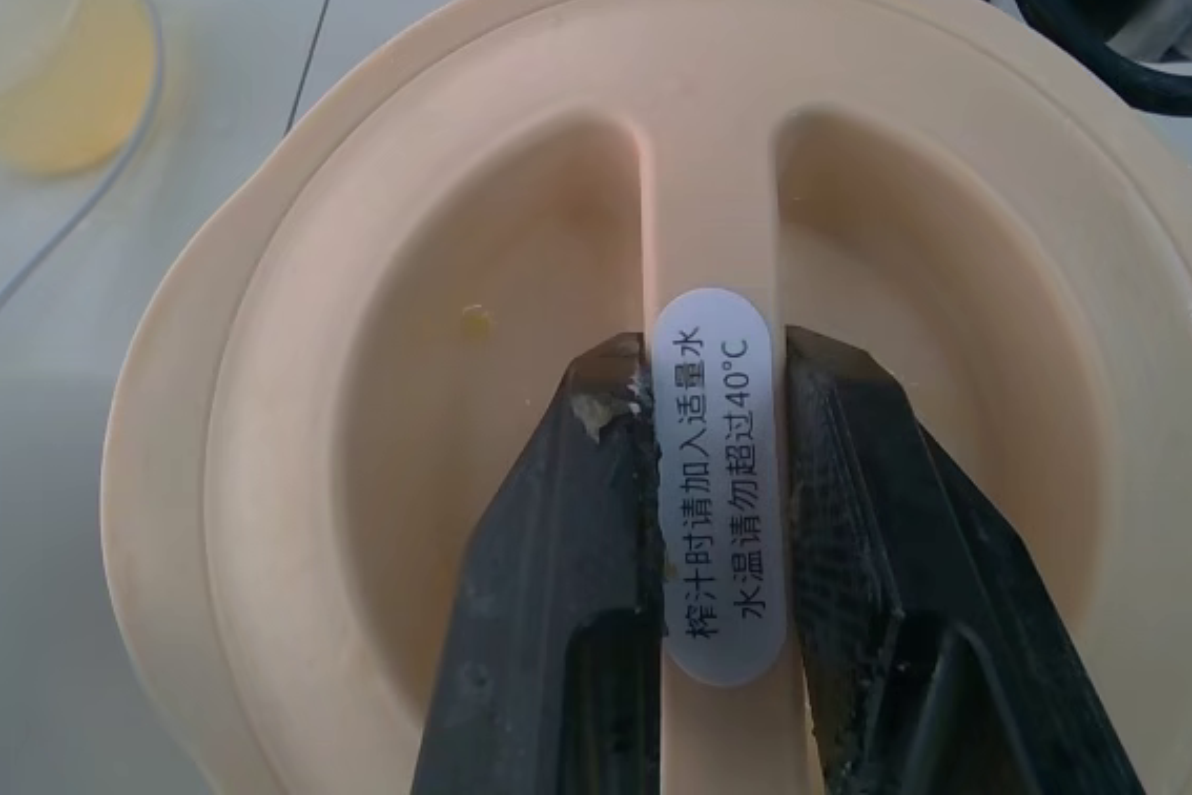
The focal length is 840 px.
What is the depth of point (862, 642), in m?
0.063
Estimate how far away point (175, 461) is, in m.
0.094
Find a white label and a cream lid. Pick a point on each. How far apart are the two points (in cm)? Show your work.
White label: at (711, 480), depth ≈ 8.6 cm
Cream lid: at (675, 333), depth ≈ 9.2 cm
Gap across the image ≈ 1.5 cm
Depth gap = 9.2 - 8.6 = 0.6 cm
Straight-line distance = √(gap across the image² + depth gap²) = √(1.5² + 0.6²) = 1.6 cm
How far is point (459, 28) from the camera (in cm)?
11.0
